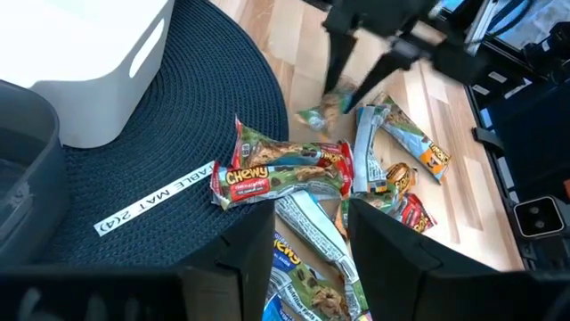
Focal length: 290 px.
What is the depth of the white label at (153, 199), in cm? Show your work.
True size ~ 9.2 cm
Opposite edges: (97, 230), (213, 167)
Size in pixels = sqrt((213 - 97)**2 + (230 - 167)**2) = 132 px
Depth = focal length * true size / size in pixels = 290 * 9.2 / 132 = 20.2 cm
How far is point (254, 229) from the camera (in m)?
0.079
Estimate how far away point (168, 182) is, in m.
0.221
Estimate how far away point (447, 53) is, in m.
0.239
